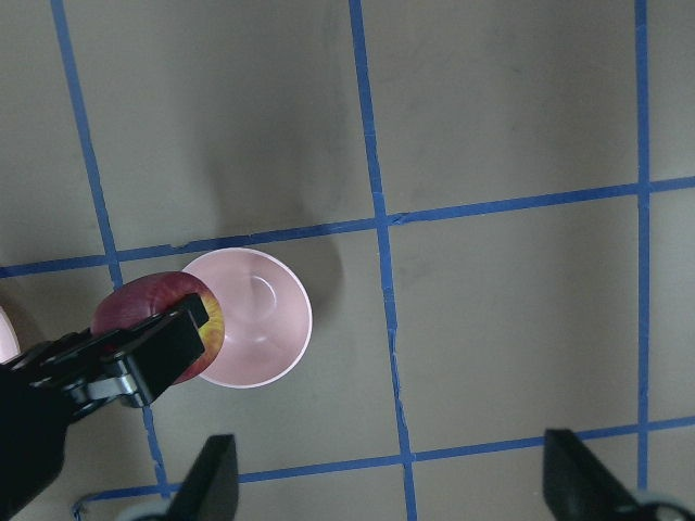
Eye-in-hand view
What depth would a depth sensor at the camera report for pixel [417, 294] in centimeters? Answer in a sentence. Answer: I'd say 46.1 centimetres.
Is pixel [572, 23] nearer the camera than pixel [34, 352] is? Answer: No
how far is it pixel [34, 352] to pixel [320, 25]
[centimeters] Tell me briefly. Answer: Best guess: 31.6 centimetres.
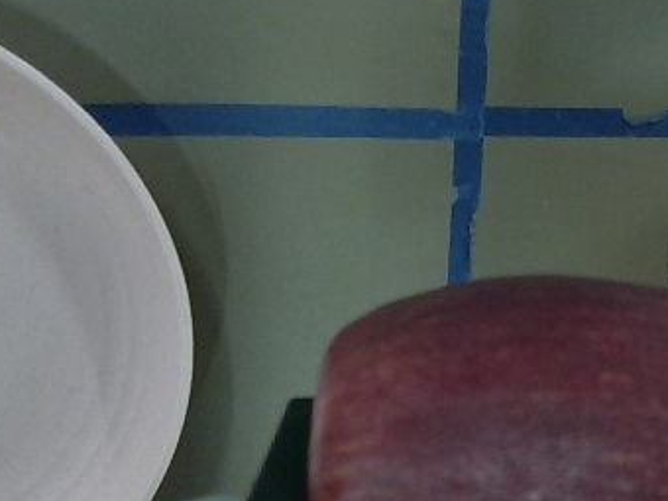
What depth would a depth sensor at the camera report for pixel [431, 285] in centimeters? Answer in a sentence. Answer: I'd say 30.8 centimetres.
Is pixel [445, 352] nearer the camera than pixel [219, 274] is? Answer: Yes
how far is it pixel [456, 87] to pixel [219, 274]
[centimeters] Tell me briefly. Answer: Best guess: 9.6 centimetres.
